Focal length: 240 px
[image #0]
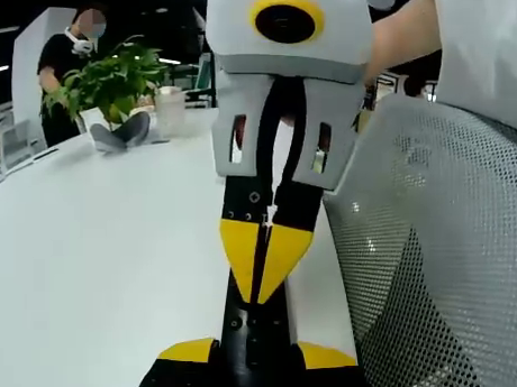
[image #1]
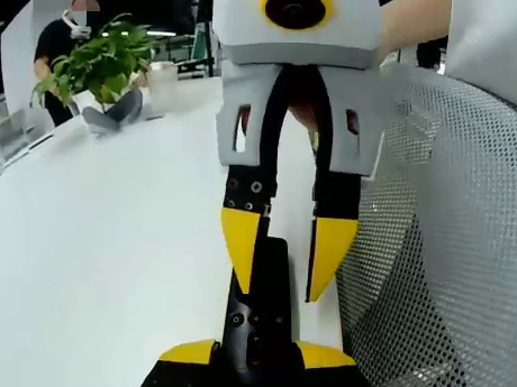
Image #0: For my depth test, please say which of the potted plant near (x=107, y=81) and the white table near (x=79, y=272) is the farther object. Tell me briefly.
The potted plant is further away.
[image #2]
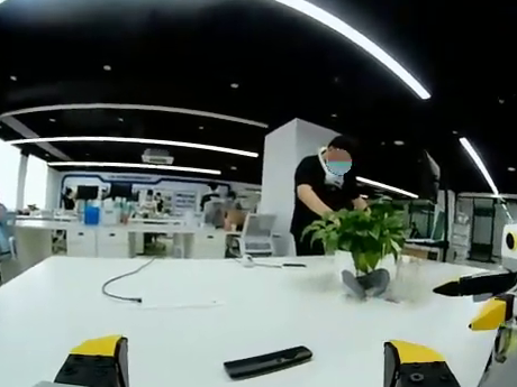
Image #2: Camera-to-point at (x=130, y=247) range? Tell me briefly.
The point at (x=130, y=247) sits about 2516 millimeters away.
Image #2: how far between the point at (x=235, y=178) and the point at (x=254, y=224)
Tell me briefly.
Somewhere around 2922 millimeters.
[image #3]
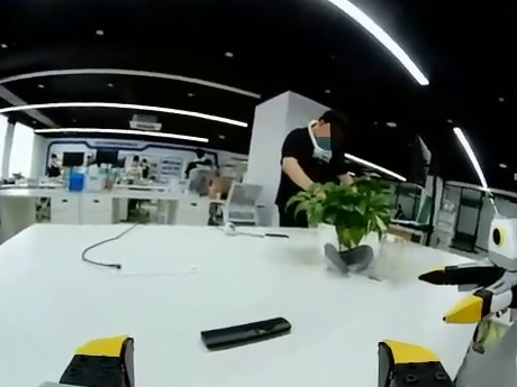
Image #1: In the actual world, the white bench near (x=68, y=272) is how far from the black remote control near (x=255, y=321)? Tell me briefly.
It's about 178 millimeters.
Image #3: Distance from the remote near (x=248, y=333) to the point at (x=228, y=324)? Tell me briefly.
It comes to 51 millimeters.
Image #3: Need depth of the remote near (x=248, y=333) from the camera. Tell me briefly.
Close to 316 millimeters.
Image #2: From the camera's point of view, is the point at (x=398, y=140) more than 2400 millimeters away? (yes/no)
yes
